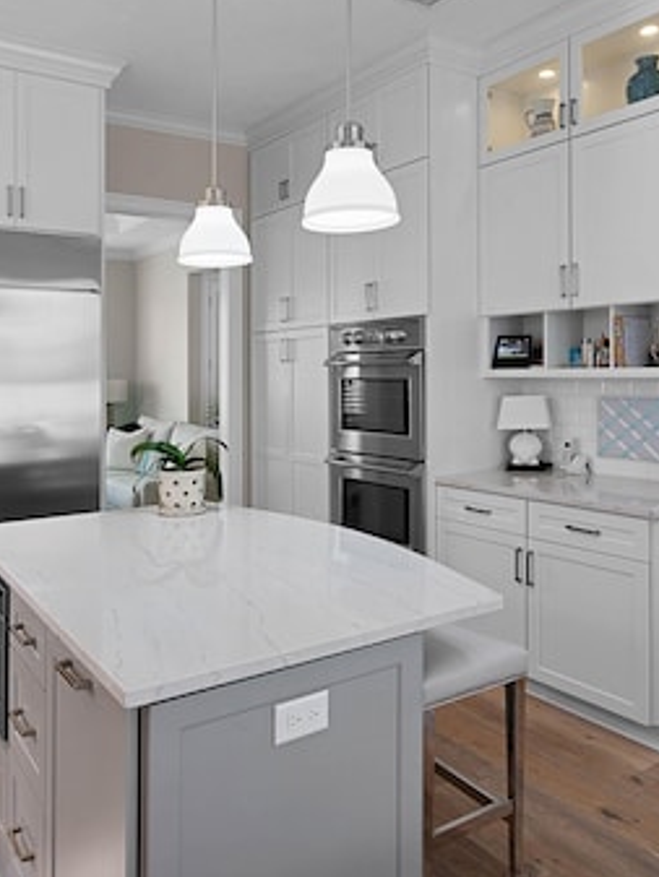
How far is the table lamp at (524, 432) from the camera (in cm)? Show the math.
Edge pixels: (524, 394), (524, 470)
Real size ≈ 36.5 cm
Apparent size = 470 - 394 = 76 px
Focal length ≈ 810 px
Distance = focal length · real size / apparent size = 810 · 36.5 / 76 = 389.0 cm
